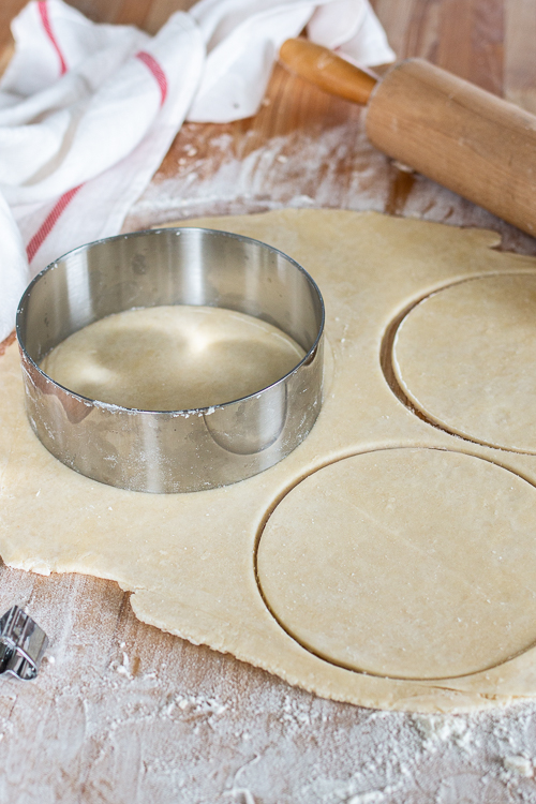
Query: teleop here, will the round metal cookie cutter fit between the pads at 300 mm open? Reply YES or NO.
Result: YES
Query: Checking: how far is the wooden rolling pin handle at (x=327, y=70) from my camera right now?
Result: 652 mm
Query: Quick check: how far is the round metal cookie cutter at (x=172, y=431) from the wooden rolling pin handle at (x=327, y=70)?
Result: 284 mm
